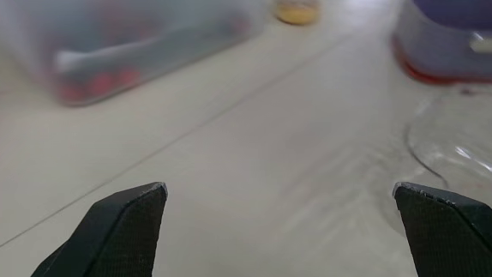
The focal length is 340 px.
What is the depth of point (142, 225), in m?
0.081
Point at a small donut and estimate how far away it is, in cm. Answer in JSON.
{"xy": [297, 5], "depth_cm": 53.8}
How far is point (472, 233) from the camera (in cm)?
6.8
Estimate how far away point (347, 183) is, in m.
0.306
